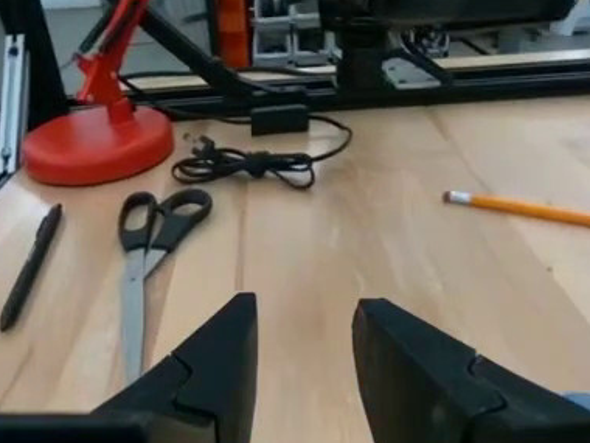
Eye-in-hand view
How far away does the scissors at (145, 260) sit from the point where this was shot? (in inches)
Answer:
13.1 inches
farther from camera: the spot at pixel (297, 238) than the spot at pixel (224, 53)?
Answer:
no
How far is the spot at pixel (95, 159) from me, looking through this camera? (in inches)
Answer:
17.0 inches
depth from camera for the spot at pixel (483, 80)
(in inches)
Answer:
22.6 inches
At what distance from the camera does the spot at pixel (482, 338) appear? (in inches)
Answer:
10.7 inches
How far is the spot at pixel (480, 8) from where the picture was taken? (in inches)
Answer:
9.7 inches
For this image, determine the depth of the spot at pixel (514, 275). (in inches)
Answer:
12.4 inches
Taking depth into account, what's the distance between the spot at pixel (297, 238) and the scissors at (145, 260)? (in inches)
Answer:
4.2 inches
